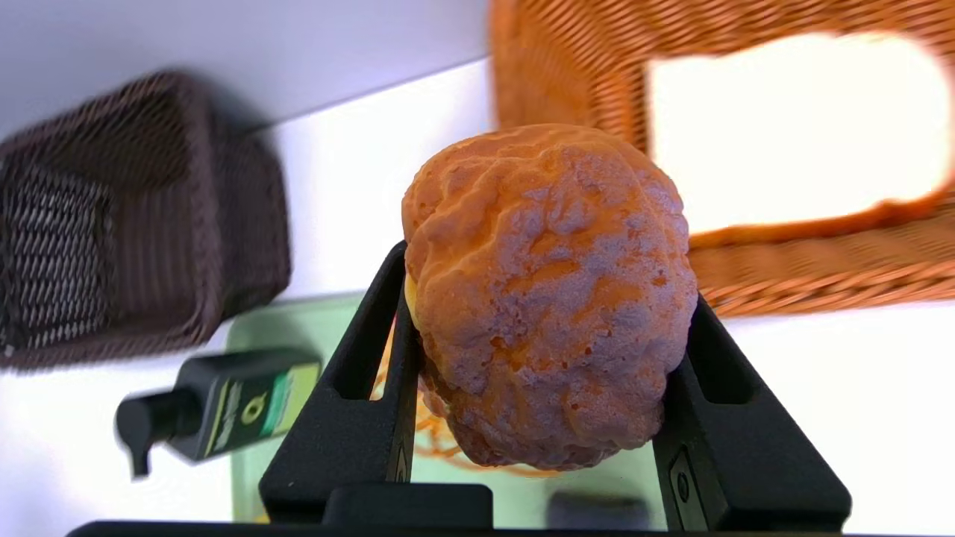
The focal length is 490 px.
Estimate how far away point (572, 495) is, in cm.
30.2
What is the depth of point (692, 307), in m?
0.089
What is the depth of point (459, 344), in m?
0.086
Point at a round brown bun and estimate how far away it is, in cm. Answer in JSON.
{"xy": [552, 280], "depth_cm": 8.0}
